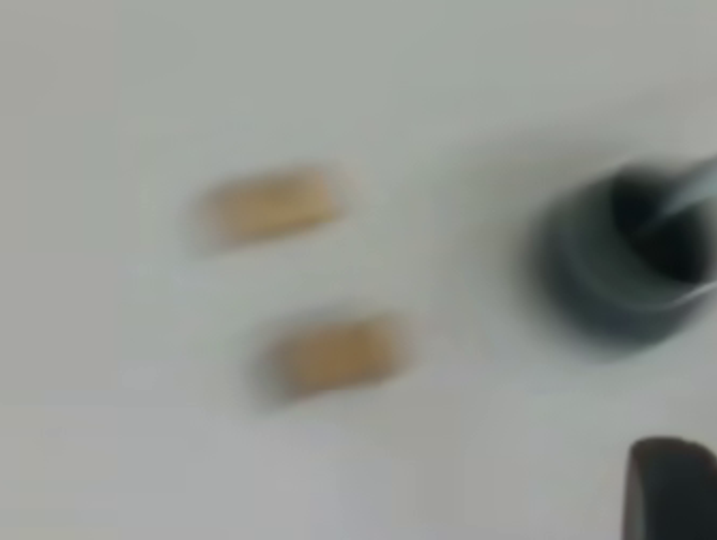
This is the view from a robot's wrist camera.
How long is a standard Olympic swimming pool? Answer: An Olympic swimming pool is 50 metres long.
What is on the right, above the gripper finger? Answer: It looks like a dark cup or similar round container with something pale sticking out of it.
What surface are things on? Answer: They are on a plain, pale grey or off-white surface.
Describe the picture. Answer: A blurry view from above shows two small tan blocks and a dark, cup-like container on a pale surface, with a dark gripper finger at the lower right.
Say the depth of the cup located at (628,266). Round it. Tell me briefly. Answer: Approximately 63 centimetres.
